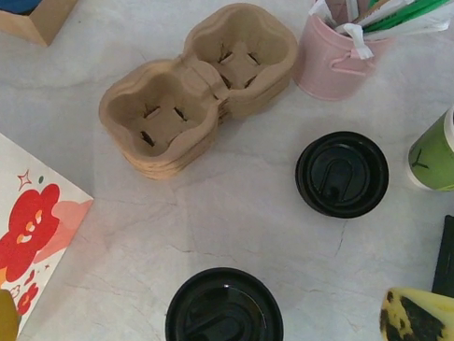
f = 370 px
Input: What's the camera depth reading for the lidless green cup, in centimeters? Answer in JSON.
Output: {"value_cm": 35.0}
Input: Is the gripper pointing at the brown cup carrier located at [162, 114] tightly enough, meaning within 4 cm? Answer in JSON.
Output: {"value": false}
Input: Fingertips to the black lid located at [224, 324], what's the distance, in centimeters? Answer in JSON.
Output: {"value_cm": 19.1}
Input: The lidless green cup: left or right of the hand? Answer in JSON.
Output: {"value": "right"}
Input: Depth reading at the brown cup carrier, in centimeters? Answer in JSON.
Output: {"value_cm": 40.7}
